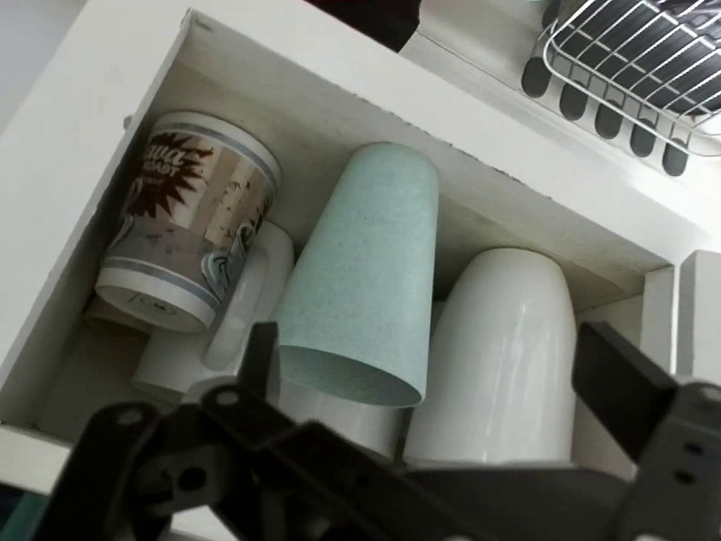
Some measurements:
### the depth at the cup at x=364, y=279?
0.257 metres

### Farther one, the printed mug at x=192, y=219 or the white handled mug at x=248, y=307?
the white handled mug

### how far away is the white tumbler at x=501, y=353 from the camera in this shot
0.338 metres

